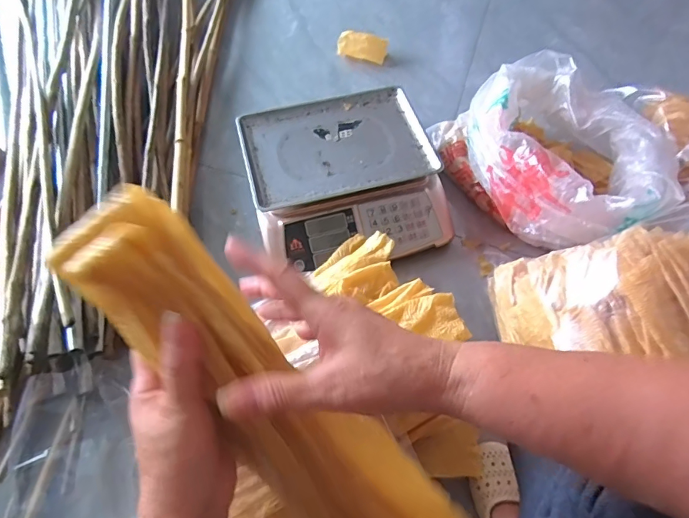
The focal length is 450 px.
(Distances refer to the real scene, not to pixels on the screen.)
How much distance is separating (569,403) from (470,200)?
70.5 centimetres

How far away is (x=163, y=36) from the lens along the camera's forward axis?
1.056 m

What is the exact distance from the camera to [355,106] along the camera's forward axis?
90.6 centimetres

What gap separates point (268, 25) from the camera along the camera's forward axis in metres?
1.176

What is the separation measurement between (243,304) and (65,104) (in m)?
0.834

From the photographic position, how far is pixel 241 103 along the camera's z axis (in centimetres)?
103.3

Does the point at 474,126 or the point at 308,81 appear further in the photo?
the point at 308,81

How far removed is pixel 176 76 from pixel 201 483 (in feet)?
3.109

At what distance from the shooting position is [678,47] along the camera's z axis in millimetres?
1278

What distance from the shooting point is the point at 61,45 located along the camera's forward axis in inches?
39.41

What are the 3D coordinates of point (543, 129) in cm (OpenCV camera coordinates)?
(43.1, -27.9, 97.2)

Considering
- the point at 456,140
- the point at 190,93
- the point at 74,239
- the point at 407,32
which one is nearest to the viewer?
the point at 74,239

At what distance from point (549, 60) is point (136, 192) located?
0.898m

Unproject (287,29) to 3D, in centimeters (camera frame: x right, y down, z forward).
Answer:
(-14.8, -59.9, 117.2)

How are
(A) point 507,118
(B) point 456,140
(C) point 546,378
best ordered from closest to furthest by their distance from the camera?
(C) point 546,378 → (A) point 507,118 → (B) point 456,140

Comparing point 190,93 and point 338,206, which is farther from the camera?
point 190,93

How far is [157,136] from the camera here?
0.890 m

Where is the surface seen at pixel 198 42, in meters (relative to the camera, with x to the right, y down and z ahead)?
(-0.350, -0.522, 1.082)

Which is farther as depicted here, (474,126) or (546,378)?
(474,126)

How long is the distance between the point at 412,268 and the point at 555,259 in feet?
0.868

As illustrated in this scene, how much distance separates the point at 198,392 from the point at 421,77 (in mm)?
980

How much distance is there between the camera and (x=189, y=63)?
103.1cm

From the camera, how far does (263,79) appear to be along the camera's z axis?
3.500ft
